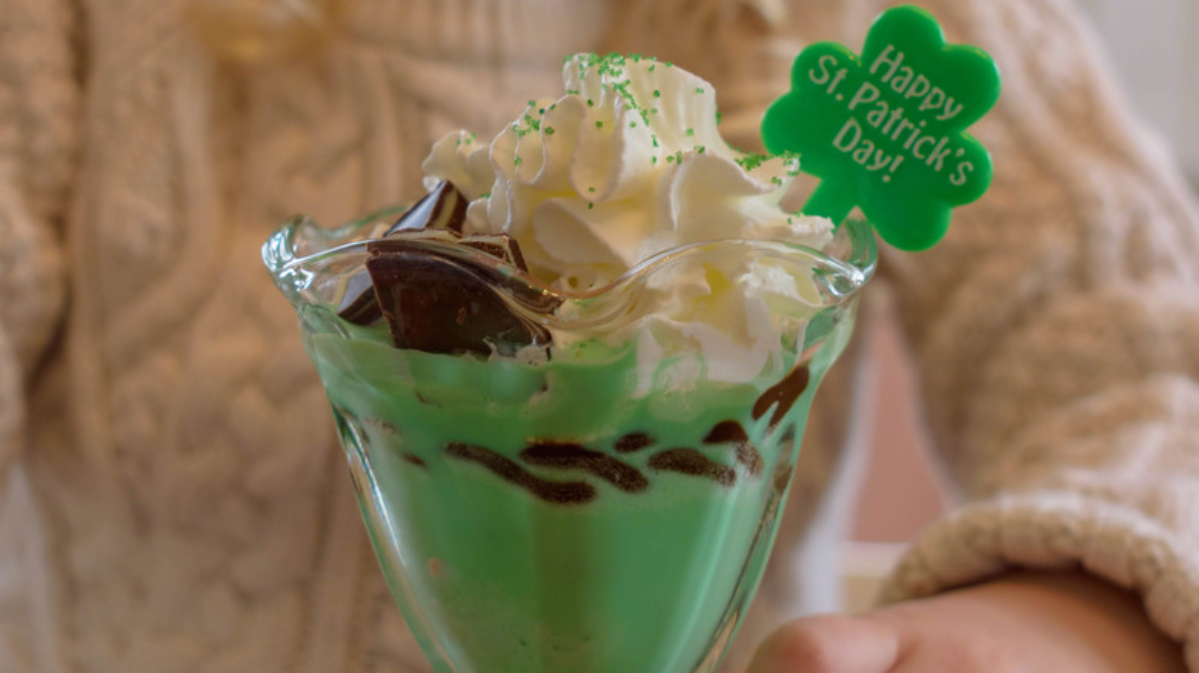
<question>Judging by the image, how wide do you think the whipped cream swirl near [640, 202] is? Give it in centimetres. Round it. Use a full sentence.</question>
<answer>The estimated width of the whipped cream swirl near [640, 202] is 6 cm.</answer>
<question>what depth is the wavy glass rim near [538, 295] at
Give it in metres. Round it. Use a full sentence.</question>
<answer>The distance between the lens and the wavy glass rim near [538, 295] is 0.20 m.</answer>
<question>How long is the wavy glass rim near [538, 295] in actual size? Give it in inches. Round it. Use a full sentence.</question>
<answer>Taking its longest dimension, the wavy glass rim near [538, 295] measures about 4 in.</answer>
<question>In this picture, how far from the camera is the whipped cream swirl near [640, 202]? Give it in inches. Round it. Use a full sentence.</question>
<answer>The distance from the camera to the whipped cream swirl near [640, 202] is 9 in.</answer>
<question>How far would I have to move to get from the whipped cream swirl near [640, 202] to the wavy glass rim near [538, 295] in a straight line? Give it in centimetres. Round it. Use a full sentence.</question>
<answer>Taking depth into account, the whipped cream swirl near [640, 202] and the wavy glass rim near [538, 295] are 3 cm apart.</answer>
